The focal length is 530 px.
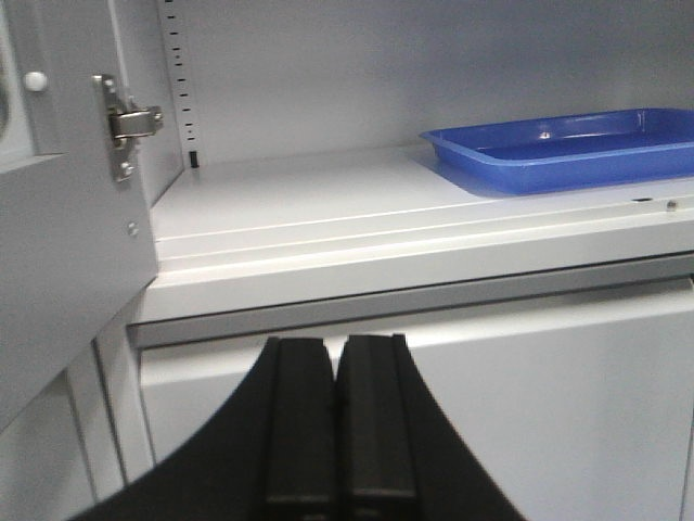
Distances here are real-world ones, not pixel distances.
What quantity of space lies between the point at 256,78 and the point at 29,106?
20.39 inches

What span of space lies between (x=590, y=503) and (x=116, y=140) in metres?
0.43

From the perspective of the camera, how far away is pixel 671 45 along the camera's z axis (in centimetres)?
79.7

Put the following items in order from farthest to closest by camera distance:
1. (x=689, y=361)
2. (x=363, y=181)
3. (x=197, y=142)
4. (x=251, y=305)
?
(x=197, y=142) → (x=363, y=181) → (x=689, y=361) → (x=251, y=305)

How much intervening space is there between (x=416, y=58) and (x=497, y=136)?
17.3 cm

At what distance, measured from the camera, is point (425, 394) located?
91 millimetres

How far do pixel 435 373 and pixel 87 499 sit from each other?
25.4 centimetres

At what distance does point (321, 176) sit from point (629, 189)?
0.31 meters

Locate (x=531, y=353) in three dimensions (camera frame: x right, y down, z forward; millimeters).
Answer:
(140, 84, 382)

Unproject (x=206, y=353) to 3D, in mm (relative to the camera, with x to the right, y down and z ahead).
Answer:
(-88, 81, 367)

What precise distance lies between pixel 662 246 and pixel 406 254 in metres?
0.19

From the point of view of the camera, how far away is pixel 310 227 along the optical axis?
16.61 inches

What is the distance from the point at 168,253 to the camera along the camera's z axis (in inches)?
15.33

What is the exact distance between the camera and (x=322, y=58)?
2.416 feet

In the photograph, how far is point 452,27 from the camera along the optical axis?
747mm

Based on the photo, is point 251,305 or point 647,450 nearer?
point 251,305

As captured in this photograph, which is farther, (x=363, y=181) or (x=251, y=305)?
(x=363, y=181)

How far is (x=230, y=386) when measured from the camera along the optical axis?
36.8cm

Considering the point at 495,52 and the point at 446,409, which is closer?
the point at 446,409

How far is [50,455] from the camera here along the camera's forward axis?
14.02 inches

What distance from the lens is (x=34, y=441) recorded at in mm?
348

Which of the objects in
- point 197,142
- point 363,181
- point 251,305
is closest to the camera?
point 251,305

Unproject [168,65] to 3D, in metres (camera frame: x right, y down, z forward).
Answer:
(-0.220, -0.225, 0.711)
